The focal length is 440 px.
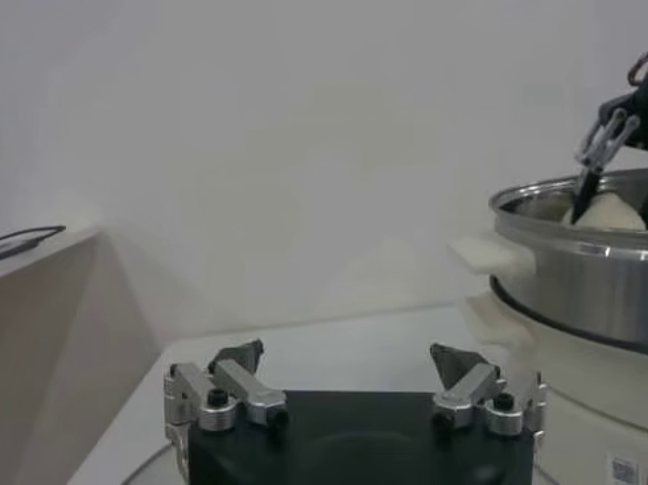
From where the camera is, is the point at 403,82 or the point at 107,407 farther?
the point at 107,407

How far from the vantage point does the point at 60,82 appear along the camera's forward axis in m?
0.635

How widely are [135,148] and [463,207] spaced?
50.9cm

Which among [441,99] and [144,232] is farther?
[144,232]

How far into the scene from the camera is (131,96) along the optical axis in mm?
639

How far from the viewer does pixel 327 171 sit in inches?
26.01

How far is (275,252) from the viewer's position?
0.691 metres

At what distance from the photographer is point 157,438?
48.4 centimetres

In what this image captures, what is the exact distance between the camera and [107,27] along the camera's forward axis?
61.8 centimetres

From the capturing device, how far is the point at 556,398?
12.54 inches

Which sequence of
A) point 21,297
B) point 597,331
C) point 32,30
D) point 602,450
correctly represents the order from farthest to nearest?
point 21,297 → point 32,30 → point 602,450 → point 597,331

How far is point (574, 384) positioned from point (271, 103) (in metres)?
0.521

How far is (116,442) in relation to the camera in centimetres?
48.7

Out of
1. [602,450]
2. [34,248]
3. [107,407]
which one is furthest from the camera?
[107,407]

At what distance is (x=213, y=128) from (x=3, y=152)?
1.058 feet

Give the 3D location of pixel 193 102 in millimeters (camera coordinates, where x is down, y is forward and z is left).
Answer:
(-206, 639, 191)

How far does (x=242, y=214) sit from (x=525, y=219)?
18.07 inches

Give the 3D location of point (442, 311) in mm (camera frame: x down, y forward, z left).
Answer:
(109, 678, -187)

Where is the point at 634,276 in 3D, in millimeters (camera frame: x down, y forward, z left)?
(20, 248, -181)

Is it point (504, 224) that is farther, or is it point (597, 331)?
point (504, 224)

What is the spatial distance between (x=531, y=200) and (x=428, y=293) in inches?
11.75

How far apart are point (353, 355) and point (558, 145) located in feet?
1.440

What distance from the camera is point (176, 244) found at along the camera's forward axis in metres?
0.690
